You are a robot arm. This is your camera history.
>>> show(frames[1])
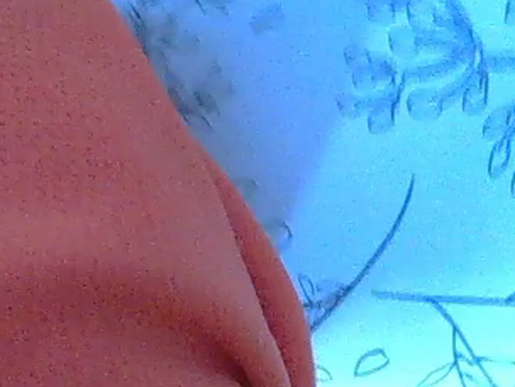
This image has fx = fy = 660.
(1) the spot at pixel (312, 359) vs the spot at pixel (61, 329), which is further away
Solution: spot at pixel (312, 359)
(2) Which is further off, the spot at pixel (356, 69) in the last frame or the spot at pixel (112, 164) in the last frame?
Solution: spot at pixel (356, 69) in the last frame
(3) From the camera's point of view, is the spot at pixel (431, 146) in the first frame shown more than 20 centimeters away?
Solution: no
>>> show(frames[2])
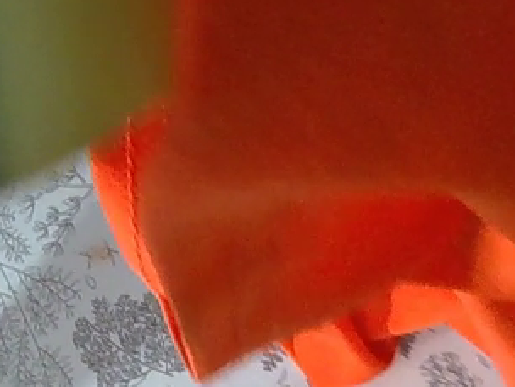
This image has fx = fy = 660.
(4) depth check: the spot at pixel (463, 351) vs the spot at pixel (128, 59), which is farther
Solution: spot at pixel (463, 351)
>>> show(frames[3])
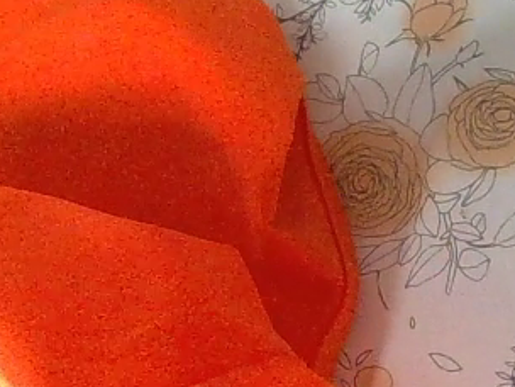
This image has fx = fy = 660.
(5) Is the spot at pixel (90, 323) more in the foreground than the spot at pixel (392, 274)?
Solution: yes
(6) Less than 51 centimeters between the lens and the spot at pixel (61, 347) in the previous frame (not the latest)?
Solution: yes
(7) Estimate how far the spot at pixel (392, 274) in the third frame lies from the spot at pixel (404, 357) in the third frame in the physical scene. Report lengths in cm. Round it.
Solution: 3
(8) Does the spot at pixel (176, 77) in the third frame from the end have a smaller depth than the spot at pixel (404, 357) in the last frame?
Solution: yes
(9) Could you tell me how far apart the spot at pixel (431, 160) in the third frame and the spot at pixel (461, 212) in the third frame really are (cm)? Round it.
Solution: 2
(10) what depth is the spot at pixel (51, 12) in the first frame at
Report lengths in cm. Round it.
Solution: 10
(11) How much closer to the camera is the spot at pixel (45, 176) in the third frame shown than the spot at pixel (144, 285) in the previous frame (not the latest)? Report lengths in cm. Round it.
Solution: 11
